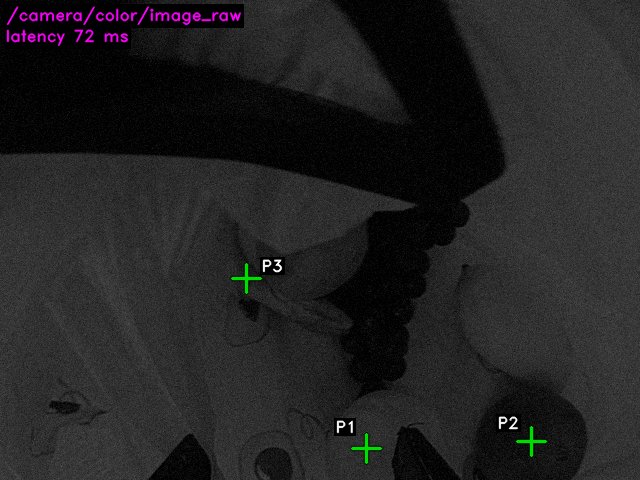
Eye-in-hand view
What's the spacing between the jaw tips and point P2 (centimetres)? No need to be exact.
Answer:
18 centimetres.
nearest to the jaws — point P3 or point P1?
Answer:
Point P1.
